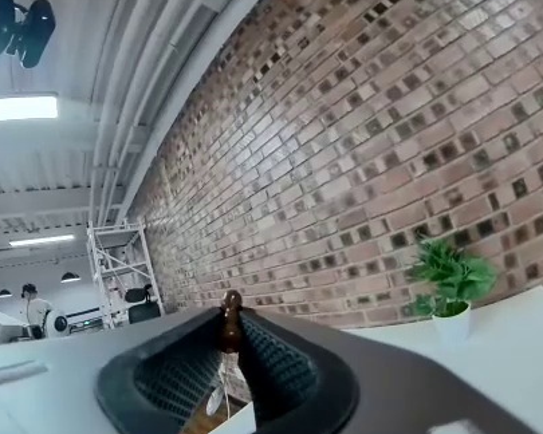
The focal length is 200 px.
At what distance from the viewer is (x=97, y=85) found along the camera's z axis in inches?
46.47

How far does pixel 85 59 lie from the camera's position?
91.6 centimetres

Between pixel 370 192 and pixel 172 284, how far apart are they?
1812 mm

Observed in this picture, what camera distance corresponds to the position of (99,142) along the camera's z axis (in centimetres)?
139.5

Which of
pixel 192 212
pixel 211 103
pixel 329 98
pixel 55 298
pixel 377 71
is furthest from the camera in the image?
pixel 55 298

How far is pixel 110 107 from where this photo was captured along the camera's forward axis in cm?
114.4

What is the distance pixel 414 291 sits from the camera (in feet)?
1.946

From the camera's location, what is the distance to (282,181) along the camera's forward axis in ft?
2.855

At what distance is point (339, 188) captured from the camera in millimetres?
724

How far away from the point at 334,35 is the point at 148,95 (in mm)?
1327

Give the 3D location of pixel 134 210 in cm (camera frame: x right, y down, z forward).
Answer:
(-181.4, -7.3, 231.9)

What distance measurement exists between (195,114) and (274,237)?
0.993 meters

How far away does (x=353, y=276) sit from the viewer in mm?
723

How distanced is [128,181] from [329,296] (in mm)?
3005

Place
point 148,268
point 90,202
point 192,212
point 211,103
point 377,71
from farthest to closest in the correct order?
point 90,202 > point 148,268 > point 192,212 > point 211,103 > point 377,71

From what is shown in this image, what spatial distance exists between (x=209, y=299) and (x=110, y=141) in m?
1.722

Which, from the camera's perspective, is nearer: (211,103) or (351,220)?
(351,220)

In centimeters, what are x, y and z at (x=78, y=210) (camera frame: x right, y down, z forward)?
(-298.2, -7.4, 229.9)

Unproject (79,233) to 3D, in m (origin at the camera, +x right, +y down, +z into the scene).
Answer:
(-4.222, 0.419, 3.297)

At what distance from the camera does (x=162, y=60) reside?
0.999m

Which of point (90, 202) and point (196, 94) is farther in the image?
point (90, 202)

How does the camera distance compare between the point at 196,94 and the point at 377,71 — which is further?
the point at 196,94

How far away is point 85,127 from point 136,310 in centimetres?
195.7
